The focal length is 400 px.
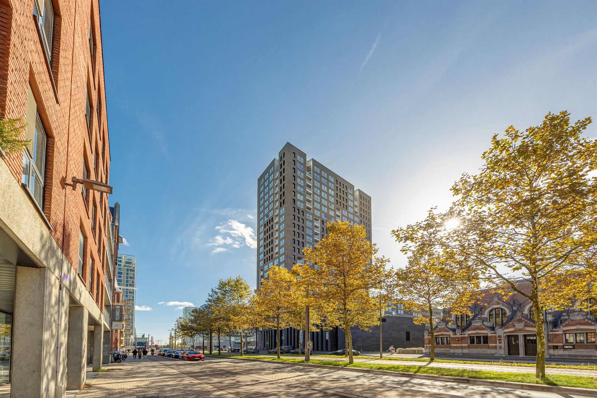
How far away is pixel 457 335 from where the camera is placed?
180 feet

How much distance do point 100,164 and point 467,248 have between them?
2170 cm

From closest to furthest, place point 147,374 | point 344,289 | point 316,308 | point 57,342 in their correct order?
point 57,342, point 147,374, point 344,289, point 316,308

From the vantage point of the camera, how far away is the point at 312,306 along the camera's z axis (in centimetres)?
3569

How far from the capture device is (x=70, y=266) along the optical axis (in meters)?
13.4

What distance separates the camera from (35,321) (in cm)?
917

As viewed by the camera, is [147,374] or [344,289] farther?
[344,289]

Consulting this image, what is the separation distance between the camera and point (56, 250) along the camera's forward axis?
10.7 metres

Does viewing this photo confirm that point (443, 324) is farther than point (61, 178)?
Yes

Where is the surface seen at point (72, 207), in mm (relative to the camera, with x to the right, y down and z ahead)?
(-7933, 291, 13914)

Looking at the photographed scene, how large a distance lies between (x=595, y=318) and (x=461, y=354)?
689 inches

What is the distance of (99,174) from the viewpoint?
24.6 m

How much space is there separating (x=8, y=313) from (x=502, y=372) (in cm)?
2387

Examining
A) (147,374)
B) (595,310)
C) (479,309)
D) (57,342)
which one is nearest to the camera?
(57,342)

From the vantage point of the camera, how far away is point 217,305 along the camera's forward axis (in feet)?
186

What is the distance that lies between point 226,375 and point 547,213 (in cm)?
1857

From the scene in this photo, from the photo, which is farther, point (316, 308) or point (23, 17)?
point (316, 308)

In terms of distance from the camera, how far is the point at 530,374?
1886cm

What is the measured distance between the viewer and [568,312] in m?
42.7

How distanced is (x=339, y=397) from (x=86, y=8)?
17.9 metres

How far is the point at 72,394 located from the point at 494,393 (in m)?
15.8

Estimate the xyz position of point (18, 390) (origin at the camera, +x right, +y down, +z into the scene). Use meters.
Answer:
(-6.25, 4.27, 8.84)

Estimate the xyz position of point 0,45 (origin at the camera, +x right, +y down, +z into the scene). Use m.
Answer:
(-5.05, -2.59, 6.71)
